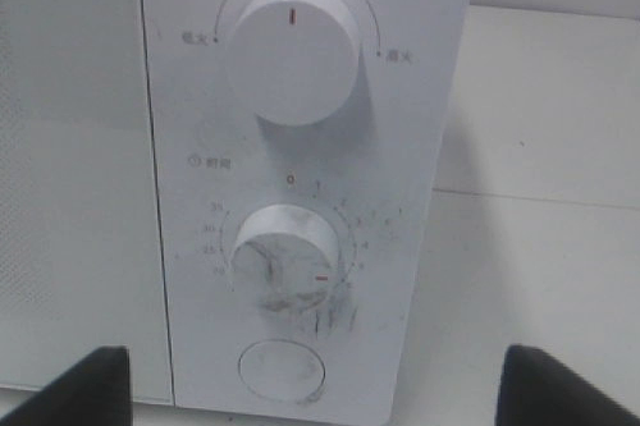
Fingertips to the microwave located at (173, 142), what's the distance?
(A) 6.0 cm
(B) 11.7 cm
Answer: B
